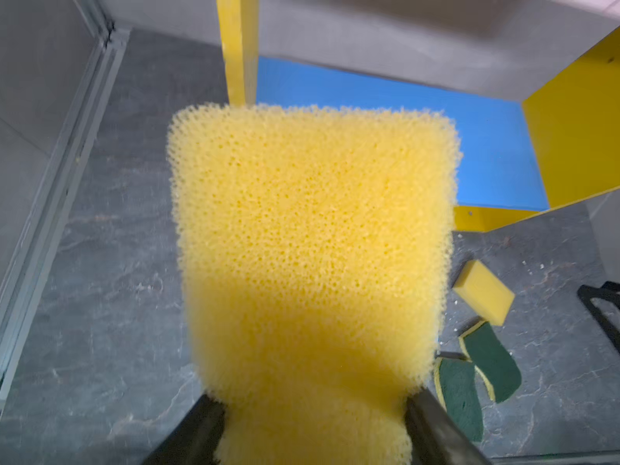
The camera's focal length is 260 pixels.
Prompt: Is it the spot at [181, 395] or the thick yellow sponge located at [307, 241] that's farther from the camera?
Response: Looks like the spot at [181, 395].

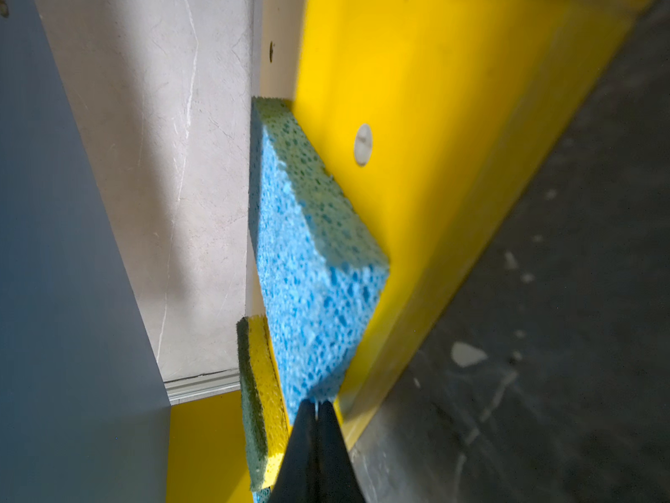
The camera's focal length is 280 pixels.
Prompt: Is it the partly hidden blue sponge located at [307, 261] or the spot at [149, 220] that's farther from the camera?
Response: Looks like the spot at [149, 220].

